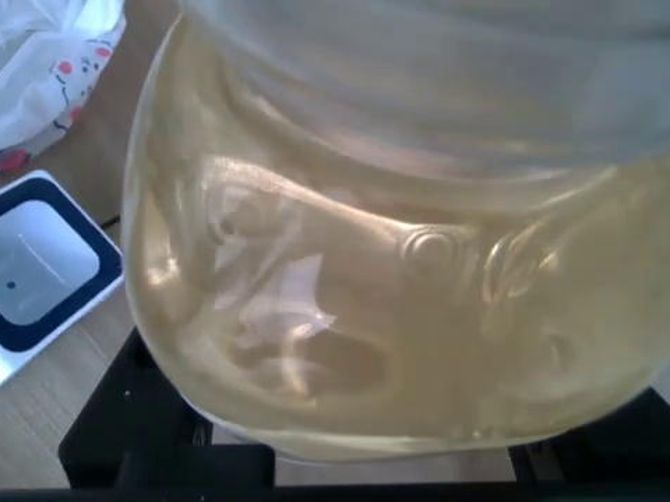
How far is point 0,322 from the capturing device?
0.824 feet

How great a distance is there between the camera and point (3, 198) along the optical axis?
0.891 feet

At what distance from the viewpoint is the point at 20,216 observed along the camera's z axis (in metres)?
0.28

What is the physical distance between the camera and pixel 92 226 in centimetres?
30.3

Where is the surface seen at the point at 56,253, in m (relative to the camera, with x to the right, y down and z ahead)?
(-0.182, 0.001, 0.283)

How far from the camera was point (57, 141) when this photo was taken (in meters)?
0.37

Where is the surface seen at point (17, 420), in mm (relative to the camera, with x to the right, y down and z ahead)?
(-211, 113, 285)

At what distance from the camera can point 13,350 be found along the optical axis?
0.823 ft

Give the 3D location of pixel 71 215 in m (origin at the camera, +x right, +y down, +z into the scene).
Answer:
(-0.179, -0.024, 0.296)

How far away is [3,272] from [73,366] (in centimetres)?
9.3

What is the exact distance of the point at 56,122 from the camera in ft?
1.13

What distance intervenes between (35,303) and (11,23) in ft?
0.89

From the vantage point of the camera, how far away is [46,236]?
282 millimetres

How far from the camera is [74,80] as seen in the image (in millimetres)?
347

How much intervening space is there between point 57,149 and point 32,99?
65 mm
